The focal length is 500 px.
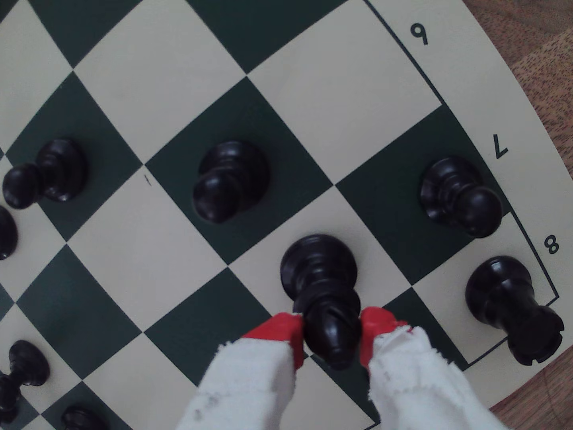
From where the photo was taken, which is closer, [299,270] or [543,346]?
[543,346]

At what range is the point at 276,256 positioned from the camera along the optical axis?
133 mm

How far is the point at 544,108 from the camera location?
0.392 ft

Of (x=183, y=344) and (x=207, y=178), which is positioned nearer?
(x=207, y=178)

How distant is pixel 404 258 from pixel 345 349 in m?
0.039

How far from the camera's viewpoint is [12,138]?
0.419 ft

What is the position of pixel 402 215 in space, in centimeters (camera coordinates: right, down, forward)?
(3.1, 0.0, 12.9)

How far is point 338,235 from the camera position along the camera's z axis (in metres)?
0.131

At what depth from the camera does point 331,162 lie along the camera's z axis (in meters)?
0.126

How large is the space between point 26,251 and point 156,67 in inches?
2.87

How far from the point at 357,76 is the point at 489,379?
0.339ft

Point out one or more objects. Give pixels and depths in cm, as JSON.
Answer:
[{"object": "black rook", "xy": [509, 305], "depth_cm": 11.2}]

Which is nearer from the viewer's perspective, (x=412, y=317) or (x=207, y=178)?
(x=207, y=178)

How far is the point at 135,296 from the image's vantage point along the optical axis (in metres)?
0.138

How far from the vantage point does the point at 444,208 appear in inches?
4.63

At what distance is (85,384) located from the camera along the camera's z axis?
14.9 cm

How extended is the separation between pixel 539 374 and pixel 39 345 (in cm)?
17.6

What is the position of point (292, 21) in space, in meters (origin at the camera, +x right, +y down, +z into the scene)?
(0.001, -0.050, 0.117)
